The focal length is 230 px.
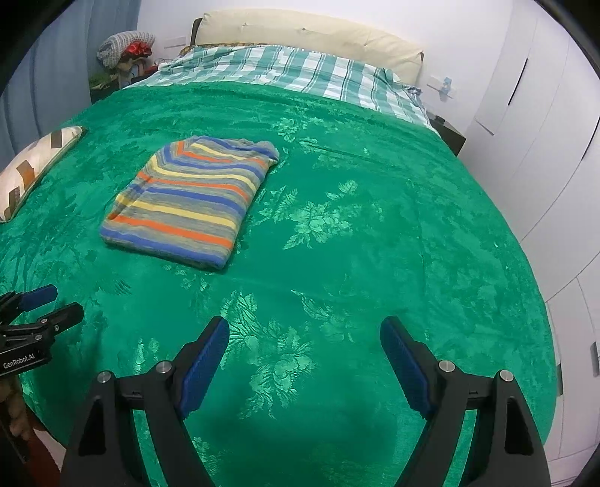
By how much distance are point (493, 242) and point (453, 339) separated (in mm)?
288

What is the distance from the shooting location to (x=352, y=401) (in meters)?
0.18

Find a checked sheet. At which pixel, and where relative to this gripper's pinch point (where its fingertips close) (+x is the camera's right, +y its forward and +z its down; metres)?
[293, 71], offset (-0.059, 0.867, -1.075)

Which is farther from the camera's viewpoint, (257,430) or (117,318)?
(117,318)

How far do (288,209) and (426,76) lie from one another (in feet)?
6.11

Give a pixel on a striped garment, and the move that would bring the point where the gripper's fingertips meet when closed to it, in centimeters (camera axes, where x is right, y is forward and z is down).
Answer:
(191, 198), offset (-14.8, 14.1, -11.1)

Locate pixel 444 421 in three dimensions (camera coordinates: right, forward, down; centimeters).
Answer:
(4.2, 4.5, 4.9)

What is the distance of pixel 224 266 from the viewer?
243 millimetres

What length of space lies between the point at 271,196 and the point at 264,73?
44.12 inches

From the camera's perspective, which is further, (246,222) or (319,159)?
(319,159)

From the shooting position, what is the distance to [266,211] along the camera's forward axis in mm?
305

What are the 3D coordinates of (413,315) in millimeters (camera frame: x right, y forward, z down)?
(133, 250, 74)

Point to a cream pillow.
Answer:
[308,33]

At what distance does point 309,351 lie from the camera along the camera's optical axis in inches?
8.08

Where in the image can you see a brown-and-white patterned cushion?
(33, 165)

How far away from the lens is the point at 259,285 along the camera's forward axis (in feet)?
0.77

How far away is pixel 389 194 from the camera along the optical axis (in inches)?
15.30

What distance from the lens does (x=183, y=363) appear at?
2.82 inches

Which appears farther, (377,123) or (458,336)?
(377,123)

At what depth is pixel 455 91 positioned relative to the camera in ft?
3.94

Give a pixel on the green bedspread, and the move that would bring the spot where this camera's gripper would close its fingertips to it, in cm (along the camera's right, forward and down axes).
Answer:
(375, 224), offset (10.6, 20.0, -8.2)

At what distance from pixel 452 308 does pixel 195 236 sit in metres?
0.34
